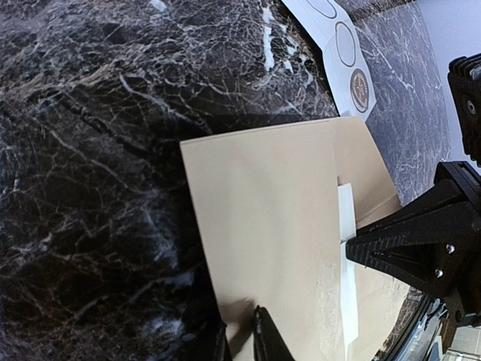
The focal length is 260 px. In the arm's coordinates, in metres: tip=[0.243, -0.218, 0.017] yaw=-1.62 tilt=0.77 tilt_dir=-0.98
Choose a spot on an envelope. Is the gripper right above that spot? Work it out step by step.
Envelope: pixel (263, 183)
Spot straight below the gripper: (237, 316)
Offset right in the image ≈ 0.013 m
Offset up in the image ≈ 0.053 m
Image right, in the arm's axes = (cos(yaw), sin(yaw)) = (cos(-1.62), sin(-1.62)) = (-0.049, -0.999)
Image up, in the arm's axes = (-sin(yaw), cos(yaw)) = (0.999, -0.049)
Move = offset right × image right + offset up × image up = 0.013 × (-0.049, -0.999) + 0.053 × (0.999, -0.049) = (0.052, -0.016) m
Target = tip + move = (0.243, -0.218) + (0.052, -0.016) = (0.295, -0.234) m
Length of the move = √(0.052² + (-0.016)²) = 0.054 m
Lined up (within 0.02 m)? 0.054 ≥ 0.02, so no
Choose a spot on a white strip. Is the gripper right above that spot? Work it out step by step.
White strip: pixel (344, 191)
Spot straight below the gripper: (237, 316)
Offset right in the image ≈ 0.076 m
Offset up in the image ≈ 0.048 m
Image right, in the arm's axes = (cos(yaw), sin(yaw)) = (cos(-1.62), sin(-1.62)) = (-0.049, -0.999)
Image up, in the arm's axes = (-sin(yaw), cos(yaw)) = (0.999, -0.049)
Move = offset right × image right + offset up × image up = 0.076 × (-0.049, -0.999) + 0.048 × (0.999, -0.049) = (0.044, -0.078) m
Target = tip + move = (0.243, -0.218) + (0.044, -0.078) = (0.287, -0.296) m
Length of the move = √(0.044² + (-0.078)²) = 0.090 m
Lined up (within 0.02 m)? 0.090 ≥ 0.02, so no
